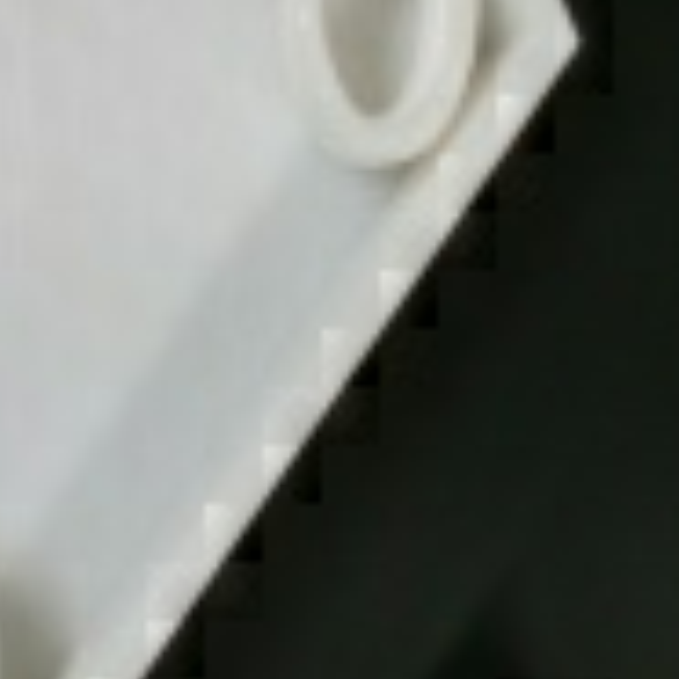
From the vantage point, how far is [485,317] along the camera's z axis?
0.241 meters

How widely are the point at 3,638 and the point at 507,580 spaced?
0.339 ft

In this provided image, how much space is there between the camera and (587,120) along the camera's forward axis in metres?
0.244

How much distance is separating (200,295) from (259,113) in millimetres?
23

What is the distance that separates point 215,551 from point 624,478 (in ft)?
0.307

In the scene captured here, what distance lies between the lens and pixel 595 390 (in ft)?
0.806

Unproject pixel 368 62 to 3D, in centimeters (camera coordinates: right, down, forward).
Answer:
(0.6, -3.0, 22.2)

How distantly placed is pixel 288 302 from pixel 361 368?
0.056 ft

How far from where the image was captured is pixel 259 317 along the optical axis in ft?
0.757

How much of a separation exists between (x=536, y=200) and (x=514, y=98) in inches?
1.31

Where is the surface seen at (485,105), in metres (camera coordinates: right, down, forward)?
(0.026, -0.024, 0.209)

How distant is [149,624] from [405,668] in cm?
6.0

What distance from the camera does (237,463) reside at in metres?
0.206

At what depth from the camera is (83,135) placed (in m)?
0.224

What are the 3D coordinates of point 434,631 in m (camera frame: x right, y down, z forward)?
(0.020, 0.035, 0.240)

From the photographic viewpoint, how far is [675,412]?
24.9 centimetres

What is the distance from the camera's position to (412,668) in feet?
0.786

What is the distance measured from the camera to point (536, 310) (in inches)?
9.56
